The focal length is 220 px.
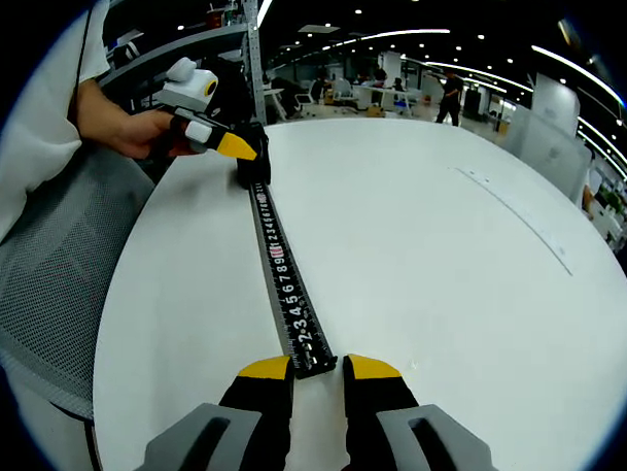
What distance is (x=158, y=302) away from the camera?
149 mm

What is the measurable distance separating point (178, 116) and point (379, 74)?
5.606 m

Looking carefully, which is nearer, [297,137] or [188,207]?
[188,207]

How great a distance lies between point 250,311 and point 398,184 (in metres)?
0.247

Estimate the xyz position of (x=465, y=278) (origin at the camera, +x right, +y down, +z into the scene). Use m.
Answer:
(0.129, 0.035, 0.149)

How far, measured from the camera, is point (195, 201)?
0.290 metres

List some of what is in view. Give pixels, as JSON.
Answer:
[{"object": "grey mesh chair", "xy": [49, 275]}]

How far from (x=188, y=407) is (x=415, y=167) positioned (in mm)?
416

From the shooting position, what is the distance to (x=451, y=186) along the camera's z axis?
278mm

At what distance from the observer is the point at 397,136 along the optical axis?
0.486 metres

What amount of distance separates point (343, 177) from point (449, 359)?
262 millimetres

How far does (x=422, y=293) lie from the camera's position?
14.6 cm

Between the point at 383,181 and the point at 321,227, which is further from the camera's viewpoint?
the point at 383,181

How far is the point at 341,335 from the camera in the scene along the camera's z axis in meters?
0.129

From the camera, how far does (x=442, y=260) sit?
168 mm

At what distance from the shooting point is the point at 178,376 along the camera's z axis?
10.4 cm

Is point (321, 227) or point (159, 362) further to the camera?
point (321, 227)

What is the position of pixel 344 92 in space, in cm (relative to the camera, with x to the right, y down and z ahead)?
(66.9, -326.8, 416.0)
